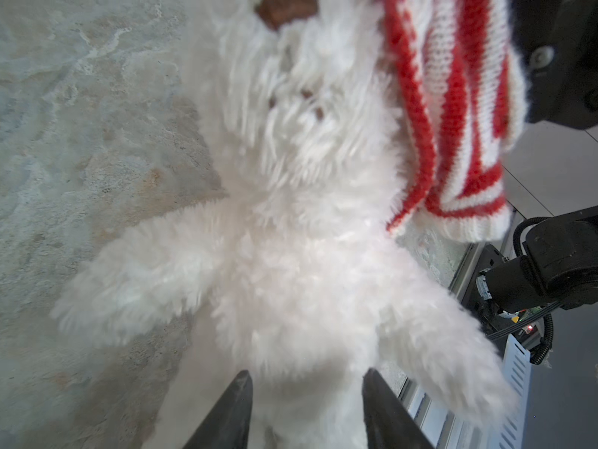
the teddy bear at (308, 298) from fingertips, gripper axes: 0.002 m right, 0.024 m up and 0.017 m forward
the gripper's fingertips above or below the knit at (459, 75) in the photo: below
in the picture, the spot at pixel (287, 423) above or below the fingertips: below
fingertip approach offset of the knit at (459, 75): 0.022 m
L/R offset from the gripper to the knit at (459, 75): 0.045 m right
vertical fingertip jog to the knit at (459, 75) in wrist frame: 0.095 m up
